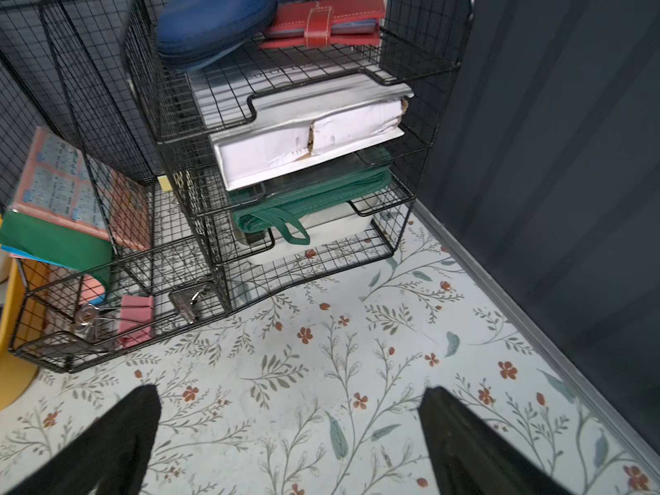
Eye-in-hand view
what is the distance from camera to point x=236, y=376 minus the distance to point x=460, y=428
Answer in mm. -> 202 mm.
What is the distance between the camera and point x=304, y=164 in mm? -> 232 mm.
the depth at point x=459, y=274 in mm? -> 379 mm.
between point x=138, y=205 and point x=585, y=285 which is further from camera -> Point x=138, y=205.
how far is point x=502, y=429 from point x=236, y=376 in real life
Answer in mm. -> 254 mm.
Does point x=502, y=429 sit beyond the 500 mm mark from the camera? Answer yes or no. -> No.
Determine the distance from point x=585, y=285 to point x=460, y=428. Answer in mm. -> 315 mm.
